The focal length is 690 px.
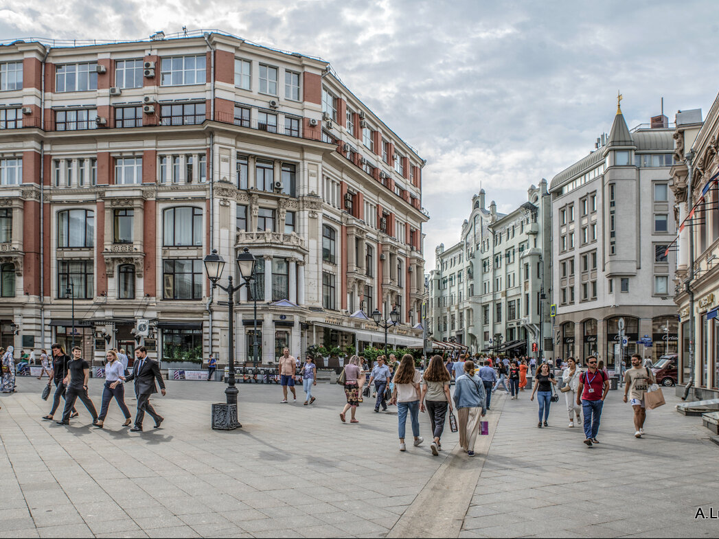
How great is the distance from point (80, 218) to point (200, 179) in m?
9.12

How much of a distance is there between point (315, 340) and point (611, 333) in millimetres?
25820

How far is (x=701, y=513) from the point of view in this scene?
7.23m

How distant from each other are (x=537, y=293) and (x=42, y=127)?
164 feet

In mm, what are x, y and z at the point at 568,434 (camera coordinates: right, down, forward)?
(4489, 3559, 14805)

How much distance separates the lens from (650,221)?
5759 cm

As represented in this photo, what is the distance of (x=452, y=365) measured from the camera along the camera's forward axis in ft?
111

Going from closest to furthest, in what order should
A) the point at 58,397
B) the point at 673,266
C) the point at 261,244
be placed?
the point at 58,397 → the point at 261,244 → the point at 673,266

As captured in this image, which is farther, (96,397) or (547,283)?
(547,283)

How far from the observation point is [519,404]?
24895mm

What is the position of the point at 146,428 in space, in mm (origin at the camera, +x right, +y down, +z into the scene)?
(-4513, 3362, 14562)

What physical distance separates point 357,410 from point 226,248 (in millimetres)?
27820

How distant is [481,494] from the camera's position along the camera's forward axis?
324 inches

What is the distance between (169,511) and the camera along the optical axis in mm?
7048

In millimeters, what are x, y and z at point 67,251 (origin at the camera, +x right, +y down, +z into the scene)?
(-20343, -1245, 47866)

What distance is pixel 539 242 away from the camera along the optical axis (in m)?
73.9

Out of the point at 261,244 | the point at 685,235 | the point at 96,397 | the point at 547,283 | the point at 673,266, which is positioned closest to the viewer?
the point at 96,397

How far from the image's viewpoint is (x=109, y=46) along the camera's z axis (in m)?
47.8

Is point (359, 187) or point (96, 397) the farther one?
point (359, 187)

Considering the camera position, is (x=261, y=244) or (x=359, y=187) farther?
(x=359, y=187)

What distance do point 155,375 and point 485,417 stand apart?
953cm

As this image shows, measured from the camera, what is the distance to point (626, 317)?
5745 cm

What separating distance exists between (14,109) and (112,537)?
162 ft
